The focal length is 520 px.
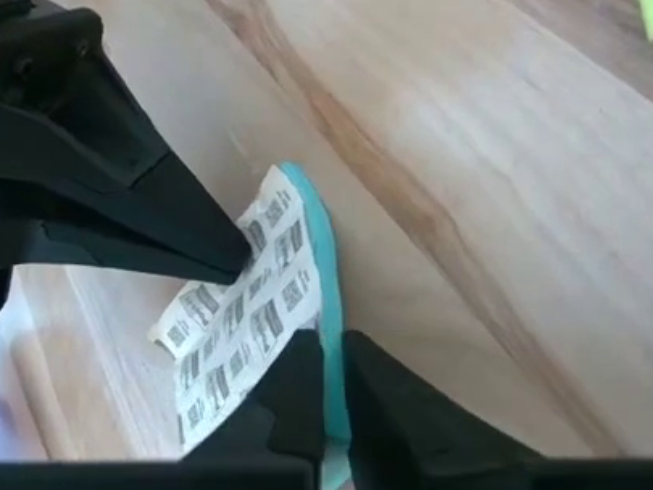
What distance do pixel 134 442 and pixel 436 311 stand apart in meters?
0.136

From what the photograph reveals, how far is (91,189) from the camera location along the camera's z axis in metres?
0.130

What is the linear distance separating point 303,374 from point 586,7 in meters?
0.080

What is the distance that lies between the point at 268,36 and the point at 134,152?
50mm

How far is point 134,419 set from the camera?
0.617 ft

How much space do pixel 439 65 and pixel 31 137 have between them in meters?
0.097

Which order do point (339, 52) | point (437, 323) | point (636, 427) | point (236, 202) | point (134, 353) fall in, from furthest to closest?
1. point (134, 353)
2. point (236, 202)
3. point (339, 52)
4. point (437, 323)
5. point (636, 427)

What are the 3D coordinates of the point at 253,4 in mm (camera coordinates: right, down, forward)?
(-22, -70, 154)

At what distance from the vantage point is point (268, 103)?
148mm

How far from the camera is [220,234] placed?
14.0 centimetres

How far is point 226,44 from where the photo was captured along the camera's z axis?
0.531 feet

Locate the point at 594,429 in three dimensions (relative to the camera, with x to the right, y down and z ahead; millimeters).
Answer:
(45, 31, 91)

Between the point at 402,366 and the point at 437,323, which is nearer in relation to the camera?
the point at 402,366

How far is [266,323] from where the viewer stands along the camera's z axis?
13.1cm

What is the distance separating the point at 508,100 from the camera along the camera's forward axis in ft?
0.340

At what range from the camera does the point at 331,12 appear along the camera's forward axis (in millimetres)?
134

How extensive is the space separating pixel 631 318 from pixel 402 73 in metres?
0.068

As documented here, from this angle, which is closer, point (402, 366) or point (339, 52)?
point (402, 366)

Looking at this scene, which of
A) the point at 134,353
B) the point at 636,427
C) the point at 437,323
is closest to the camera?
the point at 636,427

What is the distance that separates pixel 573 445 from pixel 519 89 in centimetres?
6.5

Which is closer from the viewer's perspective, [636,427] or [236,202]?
[636,427]

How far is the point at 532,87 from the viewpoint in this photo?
10.1 cm

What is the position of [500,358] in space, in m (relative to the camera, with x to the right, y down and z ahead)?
(0.033, 0.022, 0.102)
